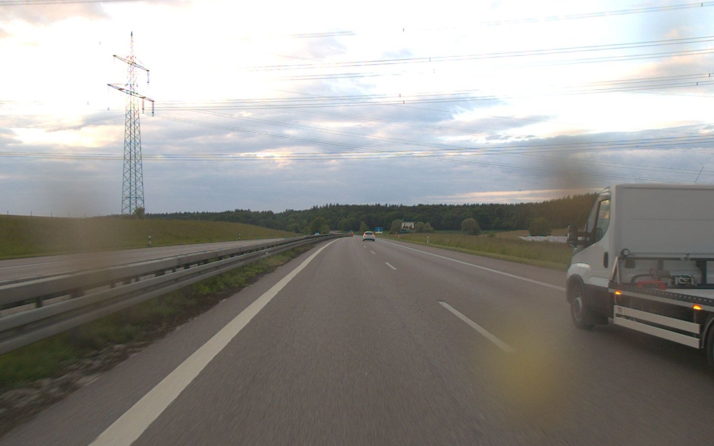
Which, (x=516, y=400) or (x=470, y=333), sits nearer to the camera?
(x=516, y=400)

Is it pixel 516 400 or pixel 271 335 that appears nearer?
pixel 516 400

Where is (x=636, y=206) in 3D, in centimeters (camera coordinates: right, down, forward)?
(372, -21, 883)

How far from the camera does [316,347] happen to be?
8.48 metres

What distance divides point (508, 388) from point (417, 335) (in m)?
3.23

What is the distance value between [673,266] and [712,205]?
90cm

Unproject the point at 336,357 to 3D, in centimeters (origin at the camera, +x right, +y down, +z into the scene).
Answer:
(-25, 153, 786)

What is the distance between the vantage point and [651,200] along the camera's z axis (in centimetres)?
840

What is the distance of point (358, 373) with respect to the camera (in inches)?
277

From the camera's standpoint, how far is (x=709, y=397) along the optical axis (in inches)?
244

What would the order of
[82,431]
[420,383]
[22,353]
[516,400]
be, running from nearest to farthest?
[82,431], [516,400], [420,383], [22,353]

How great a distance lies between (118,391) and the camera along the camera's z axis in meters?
6.14

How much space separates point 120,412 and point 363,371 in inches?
104

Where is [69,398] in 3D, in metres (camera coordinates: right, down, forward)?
(-2.58, 1.50, 5.93)

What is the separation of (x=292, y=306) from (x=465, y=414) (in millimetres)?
7971

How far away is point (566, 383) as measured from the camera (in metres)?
6.66

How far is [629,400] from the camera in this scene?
601cm

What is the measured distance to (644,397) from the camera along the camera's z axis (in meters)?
6.12

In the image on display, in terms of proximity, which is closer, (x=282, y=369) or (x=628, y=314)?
(x=282, y=369)

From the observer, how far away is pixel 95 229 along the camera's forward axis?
221 feet

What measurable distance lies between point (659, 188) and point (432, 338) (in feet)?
11.6

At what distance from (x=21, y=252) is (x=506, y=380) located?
4157 centimetres

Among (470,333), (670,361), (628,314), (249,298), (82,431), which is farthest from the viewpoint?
(249,298)
